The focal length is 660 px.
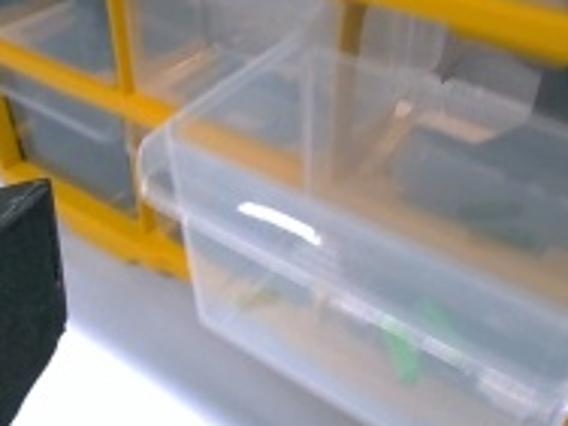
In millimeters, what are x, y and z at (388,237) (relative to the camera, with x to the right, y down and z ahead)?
(22, 5, 140)

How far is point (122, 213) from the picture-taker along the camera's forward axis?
40.5cm

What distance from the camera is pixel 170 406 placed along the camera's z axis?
33.7 cm

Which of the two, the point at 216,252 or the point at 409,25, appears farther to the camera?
the point at 409,25

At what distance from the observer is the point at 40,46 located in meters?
0.357

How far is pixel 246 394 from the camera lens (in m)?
0.342

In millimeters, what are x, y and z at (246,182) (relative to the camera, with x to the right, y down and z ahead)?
(-9, -7, 157)

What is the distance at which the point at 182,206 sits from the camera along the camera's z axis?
17.3 centimetres

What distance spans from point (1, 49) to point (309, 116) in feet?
0.775

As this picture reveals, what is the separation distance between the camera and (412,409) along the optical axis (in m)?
0.187

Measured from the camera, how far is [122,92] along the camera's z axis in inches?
13.01

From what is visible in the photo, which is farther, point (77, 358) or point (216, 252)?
point (77, 358)

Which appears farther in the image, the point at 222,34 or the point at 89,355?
the point at 89,355

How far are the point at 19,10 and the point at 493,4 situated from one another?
263mm

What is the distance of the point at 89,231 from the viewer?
410 millimetres

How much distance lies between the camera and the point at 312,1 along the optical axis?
0.234m

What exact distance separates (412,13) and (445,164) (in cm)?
5.3

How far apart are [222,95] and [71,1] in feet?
0.576

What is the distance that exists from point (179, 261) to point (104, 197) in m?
0.071

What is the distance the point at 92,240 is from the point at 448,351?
316 millimetres

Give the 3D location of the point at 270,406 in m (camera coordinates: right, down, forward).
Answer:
(-0.006, 0.096, 0.337)

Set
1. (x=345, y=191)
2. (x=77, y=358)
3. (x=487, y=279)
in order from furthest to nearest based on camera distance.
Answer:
(x=77, y=358) → (x=345, y=191) → (x=487, y=279)

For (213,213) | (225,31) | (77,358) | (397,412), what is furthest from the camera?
(77,358)
